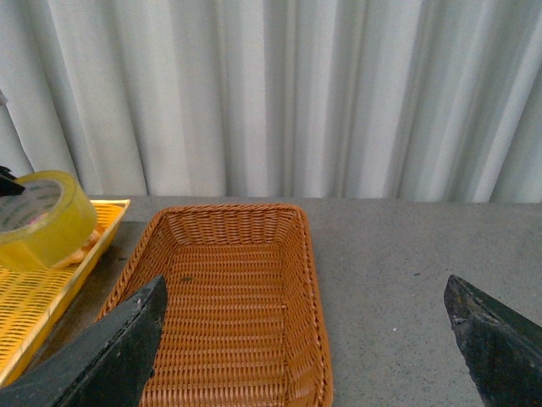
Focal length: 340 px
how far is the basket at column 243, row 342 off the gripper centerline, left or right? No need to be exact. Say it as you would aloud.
left by four centimetres

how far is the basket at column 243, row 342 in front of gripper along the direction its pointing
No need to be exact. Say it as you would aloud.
nineteen centimetres

